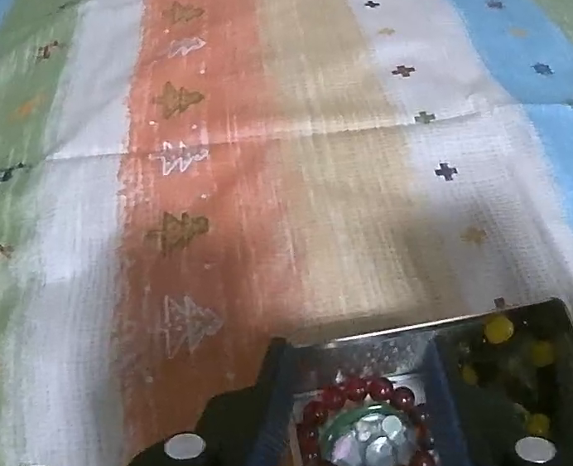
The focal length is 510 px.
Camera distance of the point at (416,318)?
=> It's about 11.4 inches away.
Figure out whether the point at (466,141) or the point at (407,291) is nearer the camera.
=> The point at (407,291) is closest.
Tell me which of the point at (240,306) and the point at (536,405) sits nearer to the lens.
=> The nearer one is the point at (536,405).
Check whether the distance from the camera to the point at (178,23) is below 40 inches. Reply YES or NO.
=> YES.
